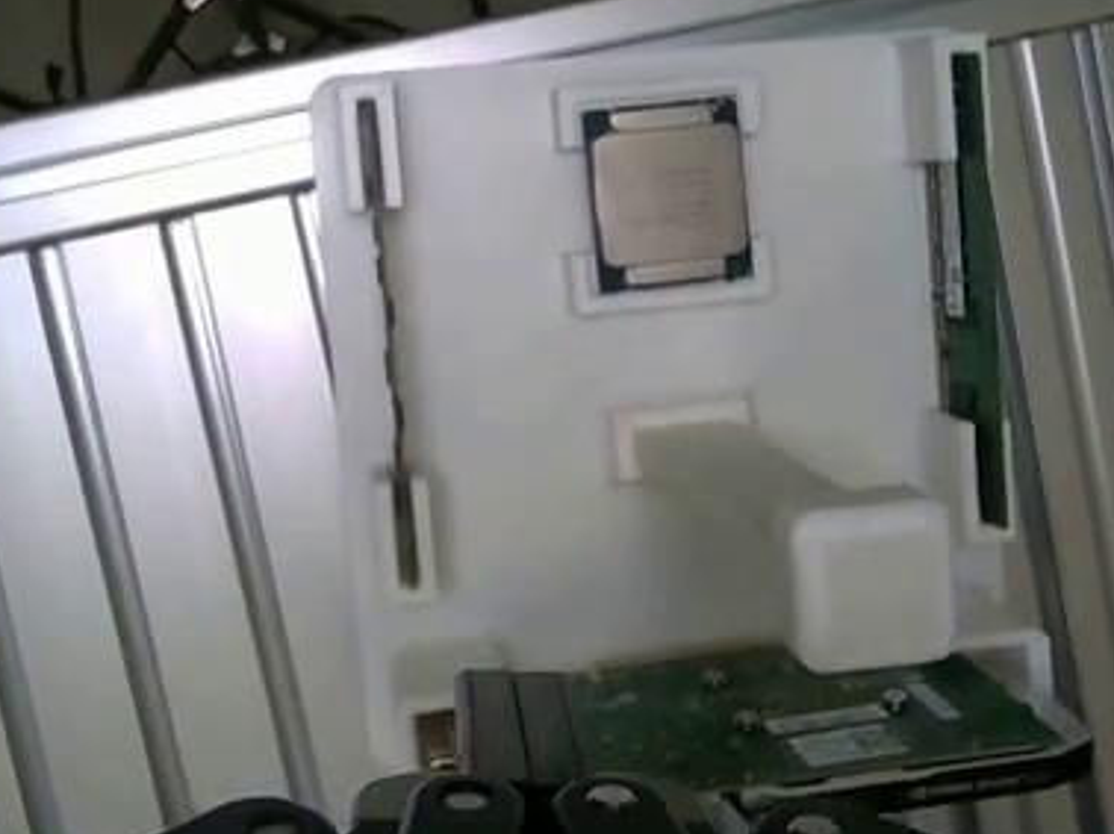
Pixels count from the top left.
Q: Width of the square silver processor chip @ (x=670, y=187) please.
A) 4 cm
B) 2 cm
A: A) 4 cm
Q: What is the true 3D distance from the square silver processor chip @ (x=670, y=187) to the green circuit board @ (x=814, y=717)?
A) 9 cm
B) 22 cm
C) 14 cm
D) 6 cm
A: C) 14 cm
